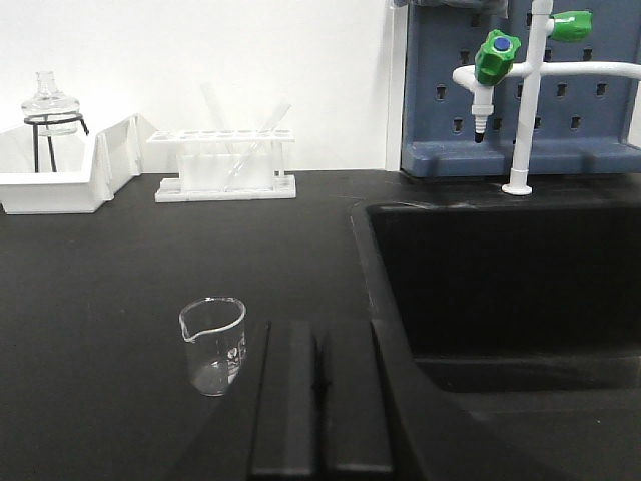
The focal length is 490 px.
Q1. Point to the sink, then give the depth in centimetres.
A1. (x=501, y=282), 78.9 cm

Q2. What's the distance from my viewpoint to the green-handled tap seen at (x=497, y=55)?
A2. 53.3 cm

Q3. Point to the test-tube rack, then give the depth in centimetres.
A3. (x=225, y=166), 79.3 cm

